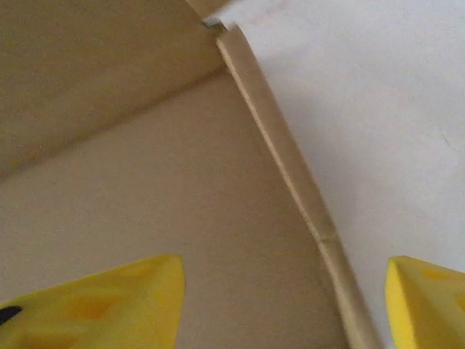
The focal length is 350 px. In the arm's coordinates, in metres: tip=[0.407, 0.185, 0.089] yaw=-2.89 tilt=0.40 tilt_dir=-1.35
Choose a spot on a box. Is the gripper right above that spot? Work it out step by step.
Box: at (275, 280)
Where the gripper would land: (281, 207)
Offset right in the picture ≈ -0.003 m
Offset up in the picture ≈ -0.035 m
Picture right, in the arm's axes = (cos(yaw), sin(yaw)) = (cos(-2.89), sin(-2.89)) = (-0.969, -0.249)
Picture up, in the arm's axes = (-sin(yaw), cos(yaw)) = (0.249, -0.969)
Move = offset right × picture right + offset up × picture up = -0.003 × (-0.969, -0.249) + (-0.035) × (0.249, -0.969) = (-0.006, 0.035) m
Target = tip + move = (0.407, 0.185) + (-0.006, 0.035) = (0.401, 0.220) m
Length of the move = √((-0.006)² + 0.035²) = 0.036 m
Lined up (within 0.02 m)? 0.036 ≥ 0.02, so no
